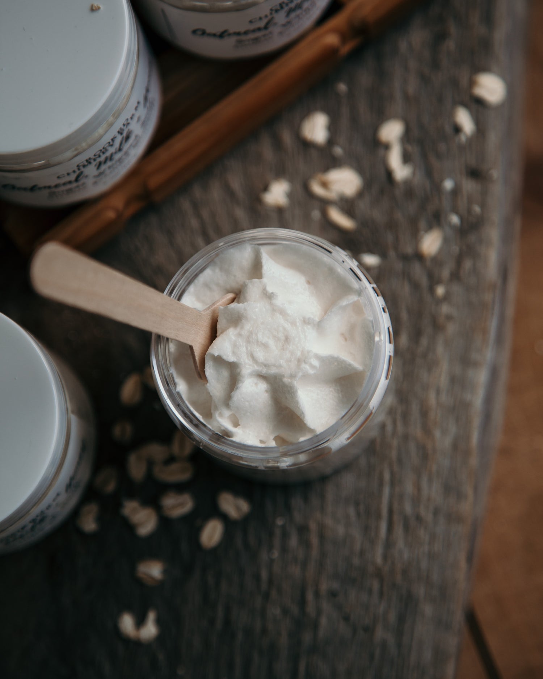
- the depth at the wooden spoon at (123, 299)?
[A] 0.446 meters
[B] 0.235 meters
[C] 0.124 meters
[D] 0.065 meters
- [B] 0.235 meters
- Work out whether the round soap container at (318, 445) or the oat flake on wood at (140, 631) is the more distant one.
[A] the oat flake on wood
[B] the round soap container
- [A] the oat flake on wood
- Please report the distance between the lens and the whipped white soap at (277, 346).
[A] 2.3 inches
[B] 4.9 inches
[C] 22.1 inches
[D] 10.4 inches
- [D] 10.4 inches
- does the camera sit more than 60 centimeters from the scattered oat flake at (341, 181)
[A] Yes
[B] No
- [B] No
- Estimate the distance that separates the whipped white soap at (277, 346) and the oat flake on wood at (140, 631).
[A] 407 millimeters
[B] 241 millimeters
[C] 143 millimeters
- [C] 143 millimeters
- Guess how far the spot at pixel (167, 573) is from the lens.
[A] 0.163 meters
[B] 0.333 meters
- [B] 0.333 meters
